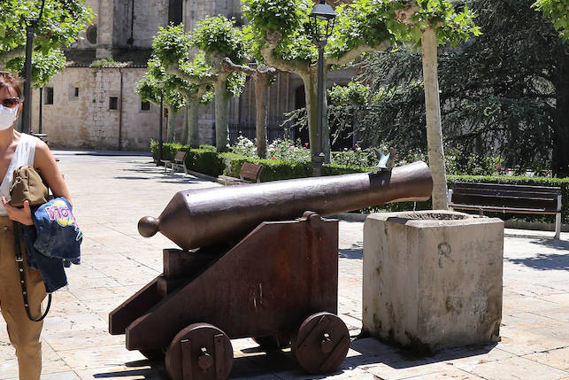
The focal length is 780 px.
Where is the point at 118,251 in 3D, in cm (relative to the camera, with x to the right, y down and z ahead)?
(-192, 69, 974)

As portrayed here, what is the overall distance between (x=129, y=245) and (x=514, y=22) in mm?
8658

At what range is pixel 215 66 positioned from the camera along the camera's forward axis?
2392 centimetres

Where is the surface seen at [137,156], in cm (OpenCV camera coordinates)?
(-665, -164, 3738)

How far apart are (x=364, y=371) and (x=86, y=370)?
1649mm

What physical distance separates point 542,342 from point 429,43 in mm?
5825

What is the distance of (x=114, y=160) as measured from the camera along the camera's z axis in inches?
1280

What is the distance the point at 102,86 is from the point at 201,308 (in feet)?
125

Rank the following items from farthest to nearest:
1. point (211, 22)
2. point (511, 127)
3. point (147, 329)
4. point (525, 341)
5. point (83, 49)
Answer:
point (83, 49), point (211, 22), point (511, 127), point (525, 341), point (147, 329)

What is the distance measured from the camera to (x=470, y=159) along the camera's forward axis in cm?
1664

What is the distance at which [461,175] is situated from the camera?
44.8ft

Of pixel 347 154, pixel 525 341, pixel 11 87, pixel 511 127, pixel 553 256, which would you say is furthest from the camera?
pixel 347 154

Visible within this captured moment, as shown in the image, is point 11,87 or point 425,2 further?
point 425,2

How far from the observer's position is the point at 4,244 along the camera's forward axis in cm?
371

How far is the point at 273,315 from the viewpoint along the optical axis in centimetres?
477

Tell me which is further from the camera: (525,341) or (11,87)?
(525,341)

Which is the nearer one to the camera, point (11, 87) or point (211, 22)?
point (11, 87)

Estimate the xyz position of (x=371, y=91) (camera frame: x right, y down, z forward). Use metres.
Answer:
(2.07, -2.35, 18.46)

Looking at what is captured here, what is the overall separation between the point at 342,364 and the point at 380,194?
42.9 inches

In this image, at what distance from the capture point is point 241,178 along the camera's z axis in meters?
17.1

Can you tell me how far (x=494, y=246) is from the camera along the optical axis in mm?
5175

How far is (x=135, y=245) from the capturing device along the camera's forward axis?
1018 cm

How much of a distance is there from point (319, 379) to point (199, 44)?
19.9 metres
